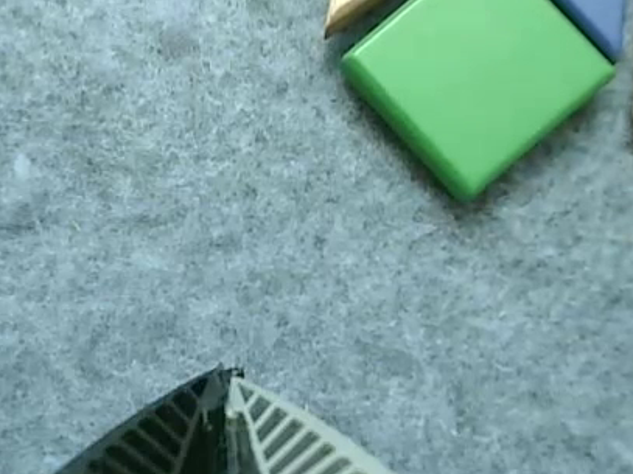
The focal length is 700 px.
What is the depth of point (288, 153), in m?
0.14
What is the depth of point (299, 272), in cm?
13.4
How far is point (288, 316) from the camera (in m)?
0.13
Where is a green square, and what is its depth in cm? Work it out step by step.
Pixel: (473, 72)
Edge pixels: (402, 135), (549, 1)
Span in the image = √((549 - 402)² + (135 - 1)²) = 199 px
Actual span ≈ 3.5 cm
Depth = focal length × actual span / span in the image = 700 × 3.5 / 199 = 12.3 cm
